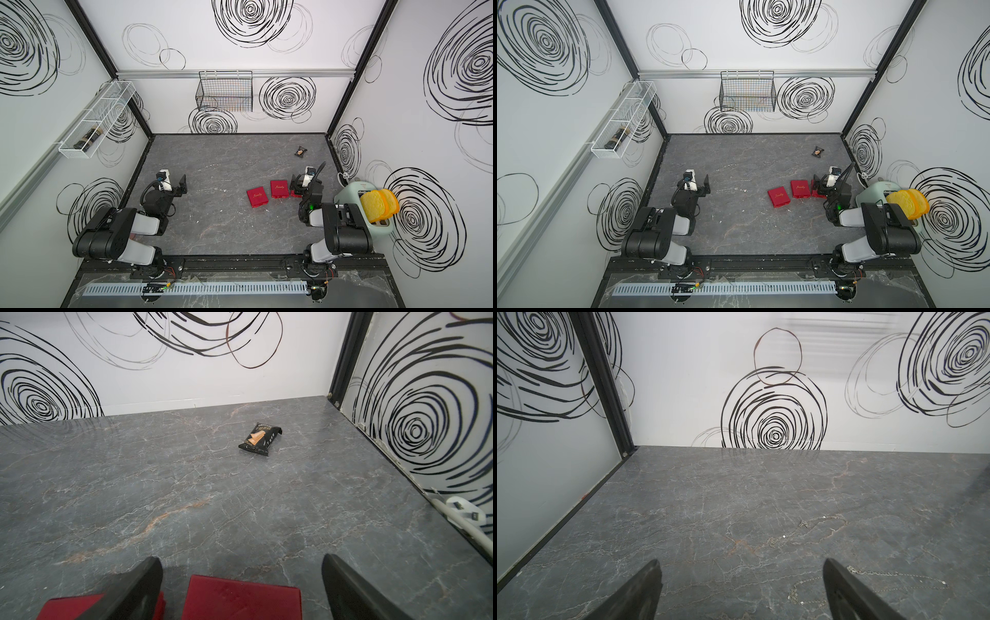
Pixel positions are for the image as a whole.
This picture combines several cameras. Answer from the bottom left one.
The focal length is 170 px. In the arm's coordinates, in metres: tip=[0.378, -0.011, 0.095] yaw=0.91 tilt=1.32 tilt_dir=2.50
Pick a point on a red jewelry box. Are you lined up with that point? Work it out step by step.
Red jewelry box: pixel (244, 597)
Where the gripper would land, going straight down: (245, 592)
Offset right in the image ≈ -0.001 m
Offset up in the image ≈ -0.003 m
Image right, in the arm's axes = (cos(yaw), sin(yaw)) = (cos(0.91), sin(0.91)) = (0.614, 0.790)
Image up, in the arm's axes = (-sin(yaw), cos(yaw)) = (-0.790, 0.614)
Move = offset right · image right + offset up · image up = -0.001 · (0.614, 0.790) + (-0.003) · (-0.790, 0.614) = (0.002, -0.003) m
New position = tip + move = (0.378, -0.011) + (0.002, -0.003) = (0.380, -0.014) m
Length of the move = √(0.002² + (-0.003)²) = 0.004 m
Lined up (within 0.02 m)? 0.004 < 0.02, so yes
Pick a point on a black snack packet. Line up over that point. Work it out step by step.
Black snack packet: pixel (259, 438)
Where the gripper would land, going straight down: (245, 592)
Offset right in the image ≈ 0.025 m
Offset up in the image ≈ 0.206 m
Image right, in the arm's axes = (cos(yaw), sin(yaw)) = (cos(0.91), sin(0.91)) = (0.614, 0.790)
Image up, in the arm's axes = (-sin(yaw), cos(yaw)) = (-0.790, 0.614)
Move = offset right · image right + offset up · image up = 0.025 · (0.614, 0.790) + 0.206 · (-0.790, 0.614) = (-0.147, 0.146) m
New position = tip + move = (0.378, -0.011) + (-0.147, 0.146) = (0.231, 0.135) m
Length of the move = √((-0.147)² + 0.146²) = 0.207 m
Lined up already (within 0.02 m)? 0.207 ≥ 0.02, so no
